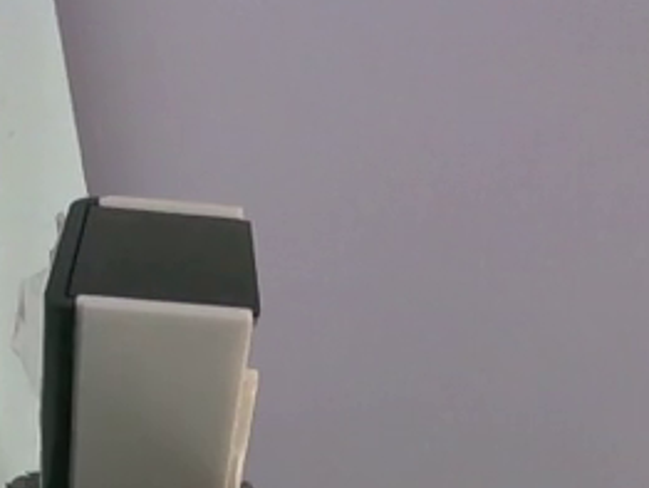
Give me the range from the camera to the spot at pixel [33, 63].
A. 2164 mm
B. 655 mm
C. 360 mm
D. 1190 mm
B
Measure how far the spot at pixel [558, 241] and the spot at pixel [35, 174] are from each other.
A. 394 mm
B. 266 mm
A
Tell me the distance from the viewpoint to the spot at pixel [35, 174].
A. 290 mm
B. 63 mm
C. 135 mm
D. 624 mm
D
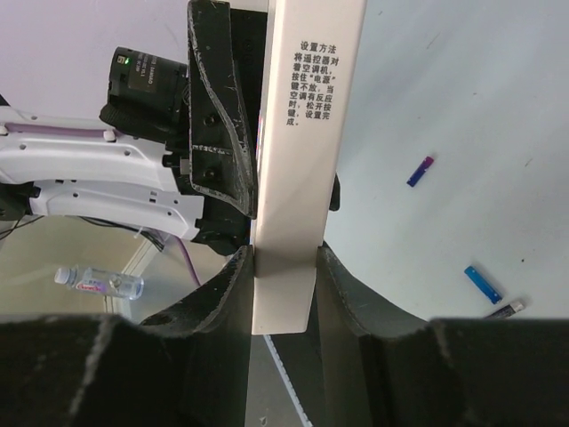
Give me the range from the camera to the spot at pixel [124, 398].
A. 118 mm
B. 59 mm
C. 235 mm
D. 30 mm
D
Measure how far the spot at pixel [494, 110] and the spot at pixel [496, 236] are from each other.
A. 231 mm
B. 154 mm
C. 348 mm
D. 102 mm
B
Tell me the distance from the viewpoint to the spot at pixel [323, 279].
A. 120 mm
B. 85 mm
C. 60 mm
D. 42 mm
A
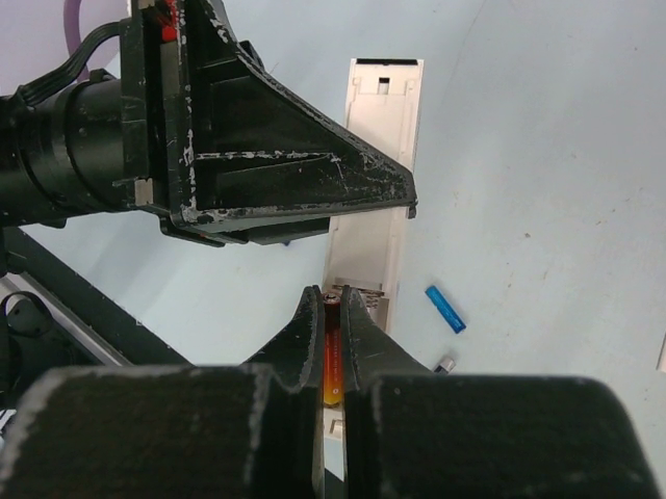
Give me the range from the camera to the spot at pixel [22, 303].
A. 428 mm
B. 41 mm
C. 90 mm
D. 196 mm
A
Measure how far the spot at pixel [331, 468] and the spot at pixel [284, 151] are from each other.
A. 270 mm
B. 544 mm
A
Tell me the distance from the viewpoint to the spot at pixel [622, 140].
A. 116 mm
B. 608 mm
C. 202 mm
D. 351 mm
D
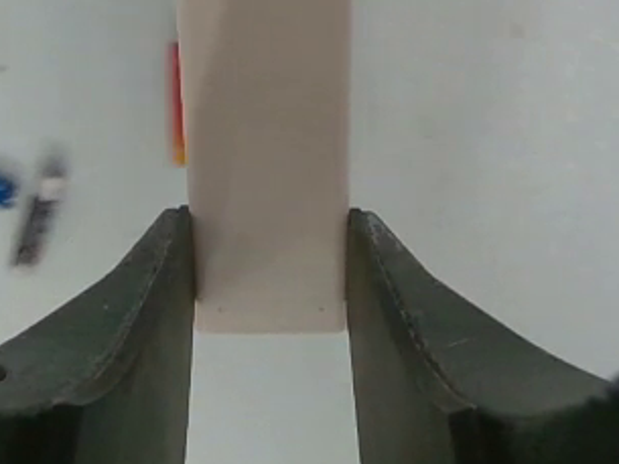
Give me the range from the camera to the spot at pixel [199, 390].
A. 645 mm
B. 313 mm
C. 1328 mm
B
Measure how far the spot at pixel [451, 165] and the spot at pixel [199, 390] are from each other.
A. 130 mm
B. 219 mm
C. 370 mm
D. 77 mm
A
Tell me the distance from the viewpoint to the spot at pixel [262, 5].
A. 124 mm
B. 59 mm
C. 28 mm
A
